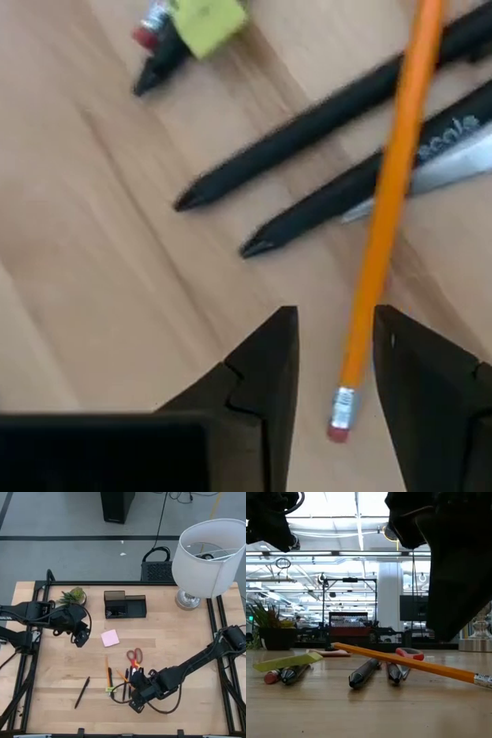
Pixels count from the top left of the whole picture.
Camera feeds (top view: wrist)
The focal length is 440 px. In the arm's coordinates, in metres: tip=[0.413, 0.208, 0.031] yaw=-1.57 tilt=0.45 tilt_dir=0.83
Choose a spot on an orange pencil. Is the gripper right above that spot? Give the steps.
Orange pencil: at (390, 191)
Spot straight below the gripper: (355, 301)
Gap right in the image ≈ 0.011 m
Gap up in the image ≈ 0.033 m
Image right, in the arm's axes = (cos(yaw), sin(yaw)) = (cos(-1.57), sin(-1.57)) = (0.001, -1.000)
Image up, in the arm's axes = (-sin(yaw), cos(yaw)) = (1.000, 0.001)
Move = gap right × image right + gap up × image up = 0.011 × (0.001, -1.000) + 0.033 × (1.000, 0.001) = (0.033, -0.011) m
Target = tip + move = (0.413, 0.208) + (0.033, -0.011) = (0.446, 0.197) m
Distance to move = √(0.033² + (-0.011)²) = 0.035 m
Lined up (within 0.02 m)? 0.035 ≥ 0.02, so no
